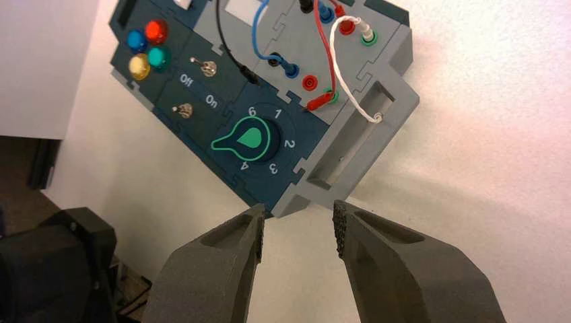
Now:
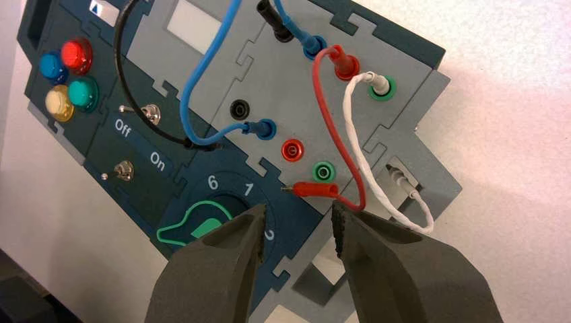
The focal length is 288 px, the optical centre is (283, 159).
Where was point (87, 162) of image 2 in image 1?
[155, 108]
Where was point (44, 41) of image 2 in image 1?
[129, 23]
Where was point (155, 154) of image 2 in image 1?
[210, 96]
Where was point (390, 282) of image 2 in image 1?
on the gripper
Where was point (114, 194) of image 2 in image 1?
[175, 129]
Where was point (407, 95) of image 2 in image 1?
[385, 40]
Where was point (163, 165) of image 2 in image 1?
[216, 103]
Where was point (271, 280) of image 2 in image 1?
[291, 177]
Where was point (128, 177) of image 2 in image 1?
[187, 115]
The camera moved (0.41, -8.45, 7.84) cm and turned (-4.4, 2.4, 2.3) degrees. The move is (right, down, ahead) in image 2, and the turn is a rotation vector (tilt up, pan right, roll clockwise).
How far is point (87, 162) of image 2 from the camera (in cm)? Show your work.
Same point in image 1: (155, 108)
Lens distortion: small
Without the rotation = (155, 108) rotated by (4.4, -2.4, -2.3) degrees = (136, 89)
Parallax in y = 89 - 162 = -73 px
Pixels from centre = 89 - 159 = -70 px
Depth = (focal length * move down - pixels from centre * move ahead) / parallax = (288 * (-8.45) - (-70) * 7.84) / (-73) = (-2433.6 - (-548.8)) / (-73) = -1884.8 / (-73) = 25.8 cm
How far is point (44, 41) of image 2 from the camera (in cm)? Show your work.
Same point in image 1: (129, 23)
Lens distortion: small
Without the rotation = (129, 23) rotated by (4.4, -2.4, -2.3) degrees = (100, -2)
Parallax in x = 100 - 44 = 56 px
Pixels from centre = 100 - 283 = -183 px
Depth = (focal length * move right - pixels from centre * move ahead) / parallax = (288 * 0.41 - (-183) * 7.84) / 56 = (118.08 - (-1434.72)) / 56 = 1552.8 / 56 = 27.7 cm
